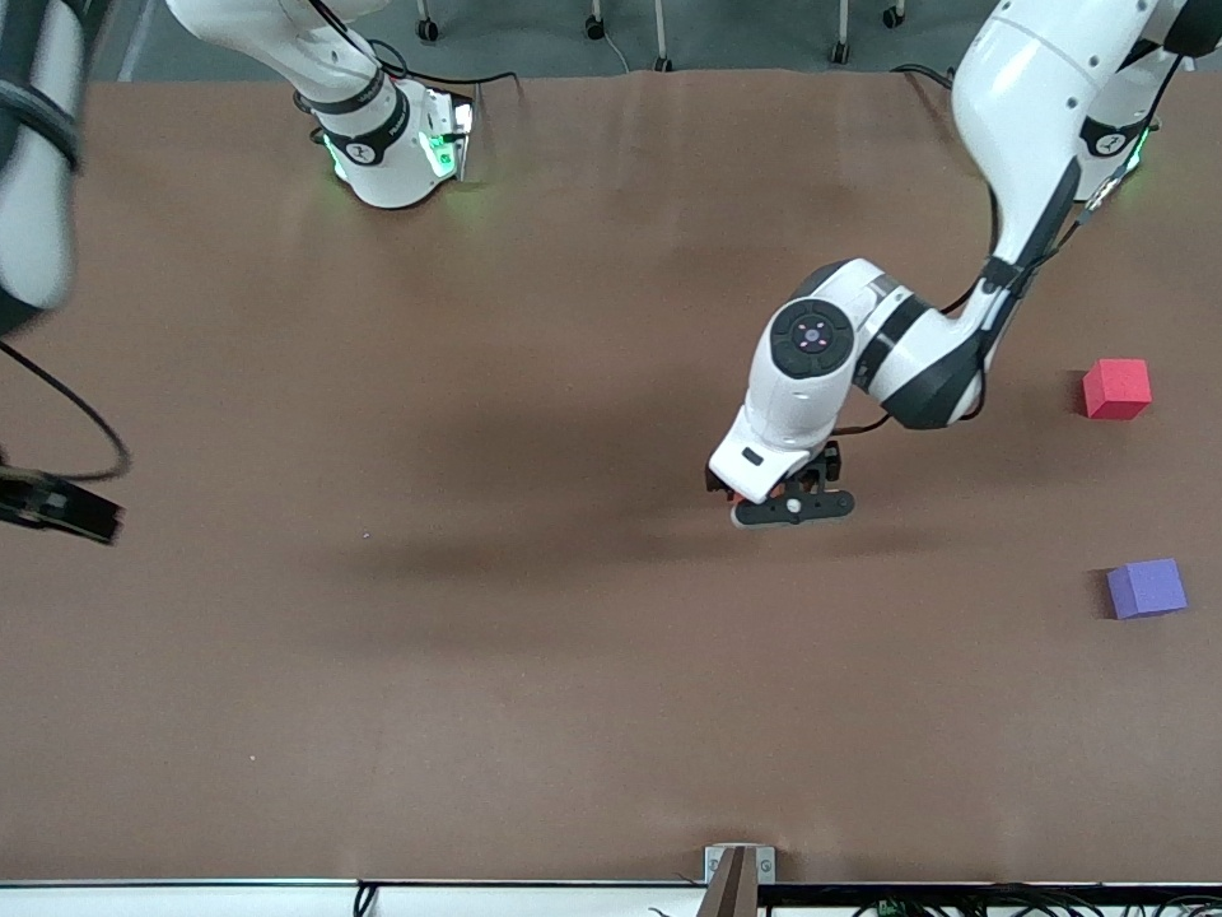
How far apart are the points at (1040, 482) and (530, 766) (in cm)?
74.6
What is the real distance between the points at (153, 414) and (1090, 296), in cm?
134.3
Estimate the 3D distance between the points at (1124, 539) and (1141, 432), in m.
0.16
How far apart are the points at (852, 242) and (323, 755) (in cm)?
98.7
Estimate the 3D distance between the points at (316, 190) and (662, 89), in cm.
56.4
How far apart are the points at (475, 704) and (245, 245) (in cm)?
79.5
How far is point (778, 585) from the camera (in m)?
1.08
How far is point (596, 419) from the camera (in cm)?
116.9
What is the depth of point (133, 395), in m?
1.19
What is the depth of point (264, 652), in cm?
105.9
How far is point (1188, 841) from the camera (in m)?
0.96
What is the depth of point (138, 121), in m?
1.36
